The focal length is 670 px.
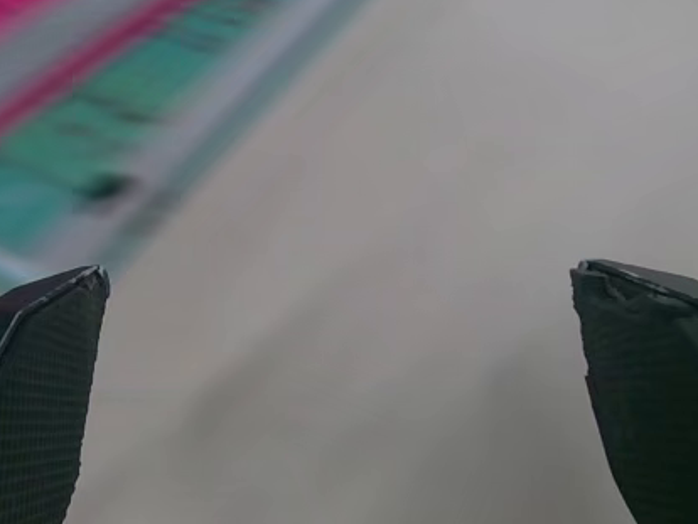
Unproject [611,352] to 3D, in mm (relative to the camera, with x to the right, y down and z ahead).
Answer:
(35, 12, 93)

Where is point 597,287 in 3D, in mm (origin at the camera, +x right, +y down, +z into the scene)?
(35, 3, 99)

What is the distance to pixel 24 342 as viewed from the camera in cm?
7.1

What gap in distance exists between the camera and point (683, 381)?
76 millimetres

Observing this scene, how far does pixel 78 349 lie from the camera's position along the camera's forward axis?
0.286 feet

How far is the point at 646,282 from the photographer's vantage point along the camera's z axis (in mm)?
87

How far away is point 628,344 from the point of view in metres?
0.089

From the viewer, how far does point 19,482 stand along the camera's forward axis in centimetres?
6.7

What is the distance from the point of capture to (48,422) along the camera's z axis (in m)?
0.075

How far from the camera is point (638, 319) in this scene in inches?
3.40

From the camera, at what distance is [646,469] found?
84 millimetres
